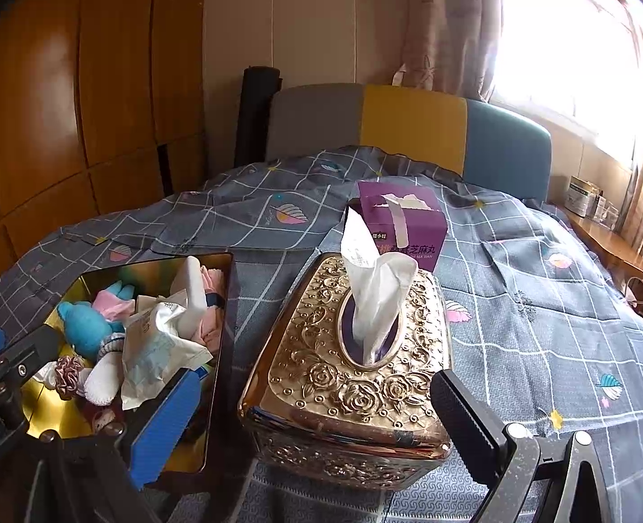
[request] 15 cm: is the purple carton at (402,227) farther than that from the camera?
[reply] yes
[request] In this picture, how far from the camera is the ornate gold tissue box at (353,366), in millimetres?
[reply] 141 mm
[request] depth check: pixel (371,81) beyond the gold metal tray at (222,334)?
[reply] yes
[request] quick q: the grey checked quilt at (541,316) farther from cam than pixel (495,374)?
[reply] yes
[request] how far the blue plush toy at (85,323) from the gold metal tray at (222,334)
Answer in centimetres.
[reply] 17.7 cm
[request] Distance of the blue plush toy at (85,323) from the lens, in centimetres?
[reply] 22.0 cm
